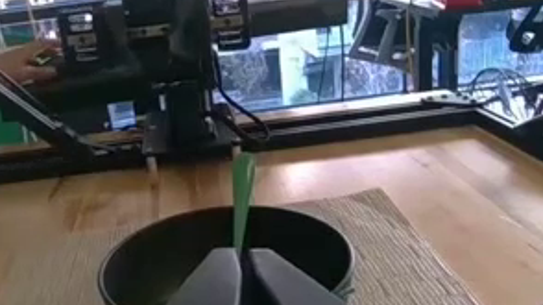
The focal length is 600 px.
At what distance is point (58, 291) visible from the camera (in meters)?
0.47

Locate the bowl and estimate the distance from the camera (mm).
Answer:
(143,270), 384 mm

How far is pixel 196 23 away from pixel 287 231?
0.25m

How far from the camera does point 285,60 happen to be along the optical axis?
3.52 meters

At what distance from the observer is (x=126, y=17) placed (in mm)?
569

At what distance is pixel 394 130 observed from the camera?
0.80 metres

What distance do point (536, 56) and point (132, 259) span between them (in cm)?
361.1

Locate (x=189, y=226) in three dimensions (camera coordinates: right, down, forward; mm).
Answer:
(-58, 51, 413)

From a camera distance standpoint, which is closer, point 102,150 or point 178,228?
point 178,228

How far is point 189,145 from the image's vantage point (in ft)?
2.46

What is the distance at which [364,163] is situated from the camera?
2.305 feet

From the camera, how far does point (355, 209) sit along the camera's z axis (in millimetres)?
582

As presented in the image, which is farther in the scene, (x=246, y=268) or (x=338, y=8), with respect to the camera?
(x=338, y=8)

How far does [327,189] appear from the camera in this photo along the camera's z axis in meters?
0.64

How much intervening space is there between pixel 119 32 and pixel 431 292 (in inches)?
14.32

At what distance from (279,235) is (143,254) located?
0.303 ft

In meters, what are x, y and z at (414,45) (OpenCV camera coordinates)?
(0.668, -0.509, 2.999)

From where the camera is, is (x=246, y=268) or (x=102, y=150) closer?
(x=246, y=268)
